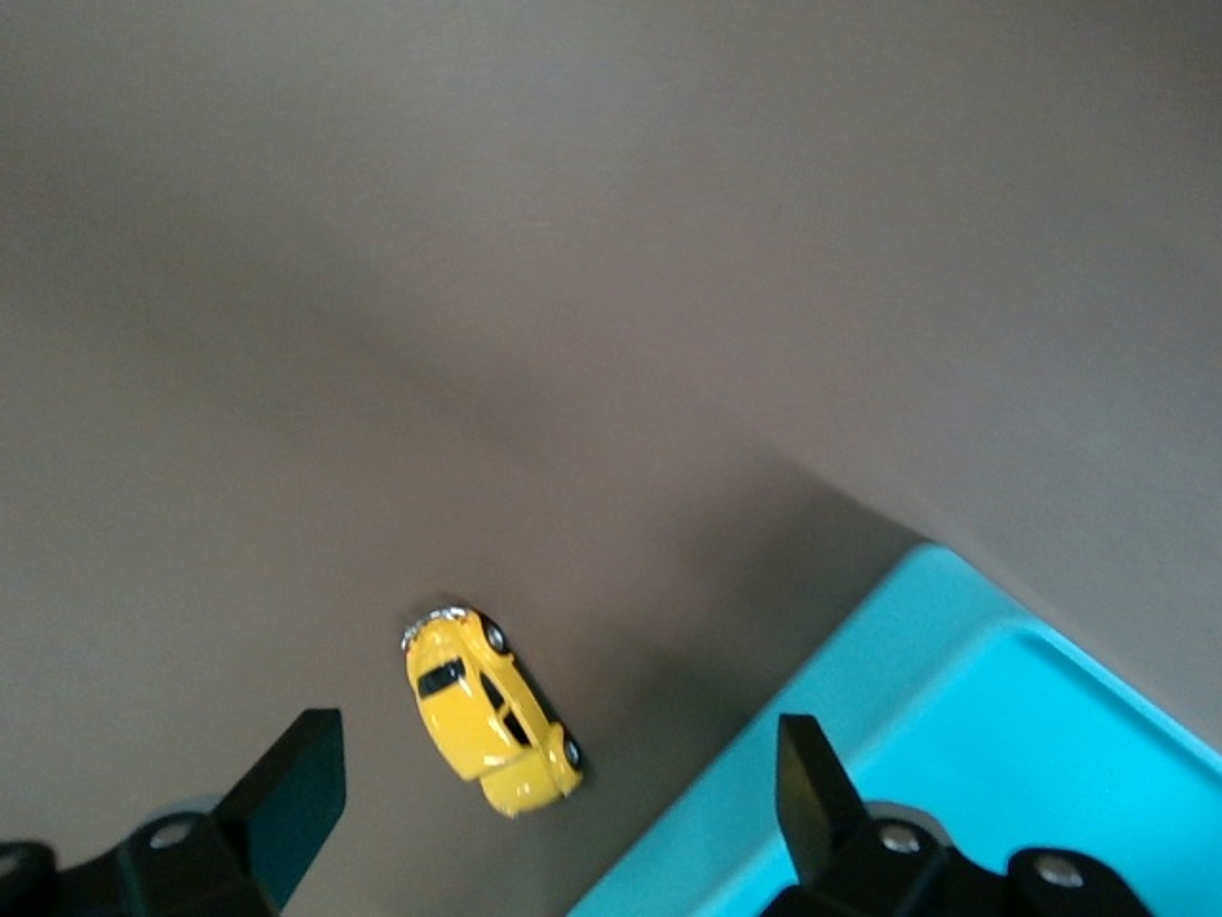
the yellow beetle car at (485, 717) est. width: 48 mm
